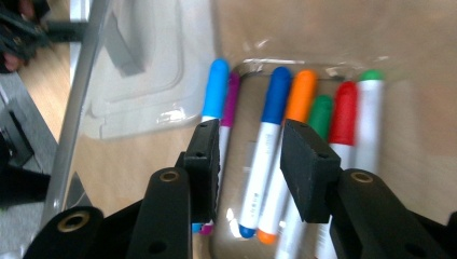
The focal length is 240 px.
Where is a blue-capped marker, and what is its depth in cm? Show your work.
Pixel: (281, 77)
Edges: (245, 238), (283, 67)
Apparent span = sqrt((283 - 245)**2 + (238 - 67)**2) = 175 px
True span ~ 13.6 cm
Distance from the camera = focal length * true span / apparent span = 240 * 13.6 / 175 = 18.7 cm
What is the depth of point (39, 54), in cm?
29.3
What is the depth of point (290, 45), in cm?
20.4
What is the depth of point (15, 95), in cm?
121.7
